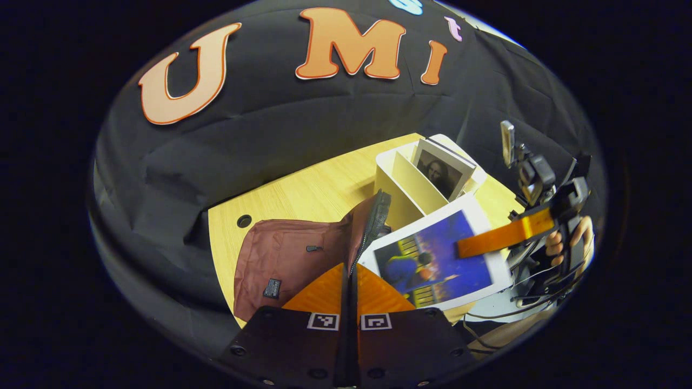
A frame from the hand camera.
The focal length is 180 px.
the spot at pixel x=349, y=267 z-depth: 13 cm
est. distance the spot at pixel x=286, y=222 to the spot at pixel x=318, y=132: 37 cm
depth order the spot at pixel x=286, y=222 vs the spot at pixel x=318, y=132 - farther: the spot at pixel x=318, y=132
